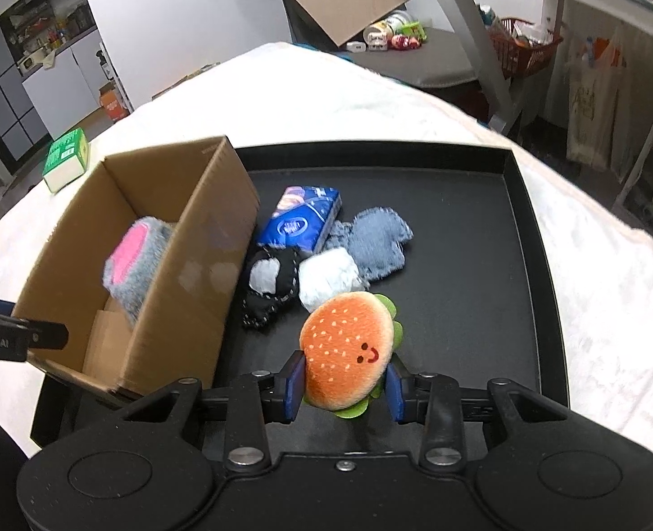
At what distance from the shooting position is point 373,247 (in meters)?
0.235

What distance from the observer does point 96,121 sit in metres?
1.856

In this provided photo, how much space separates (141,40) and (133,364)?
1531mm

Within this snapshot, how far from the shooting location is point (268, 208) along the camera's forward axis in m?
0.299

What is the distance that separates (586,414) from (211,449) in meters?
0.241

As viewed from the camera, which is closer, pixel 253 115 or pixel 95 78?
pixel 253 115

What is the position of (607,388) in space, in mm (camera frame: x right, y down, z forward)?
(184, 79, 151)

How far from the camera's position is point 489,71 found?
44.8cm

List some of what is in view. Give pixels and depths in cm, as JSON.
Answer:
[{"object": "box", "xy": [193, 297], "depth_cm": 18.6}, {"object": "black-and-white pouch", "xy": [267, 288], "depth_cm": 22.9}, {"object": "burger plush", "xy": [348, 349], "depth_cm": 12.4}, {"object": "black tray", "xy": [535, 252], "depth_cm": 20.5}, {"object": "blue tissue pack", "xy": [303, 220], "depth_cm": 25.3}, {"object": "grey-blue cloth", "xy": [378, 243], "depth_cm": 23.7}]

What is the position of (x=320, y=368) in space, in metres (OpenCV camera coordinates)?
(-0.002, 0.039, 0.125)

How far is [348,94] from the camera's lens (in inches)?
16.04

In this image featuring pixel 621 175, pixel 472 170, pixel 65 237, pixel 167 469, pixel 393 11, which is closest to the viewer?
pixel 167 469

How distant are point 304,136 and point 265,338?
0.241 meters

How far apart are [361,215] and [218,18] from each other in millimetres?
1494

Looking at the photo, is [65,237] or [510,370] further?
[65,237]

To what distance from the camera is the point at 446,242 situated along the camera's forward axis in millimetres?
245

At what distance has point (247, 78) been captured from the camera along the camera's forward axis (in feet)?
1.744

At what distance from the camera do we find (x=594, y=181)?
48.9 centimetres
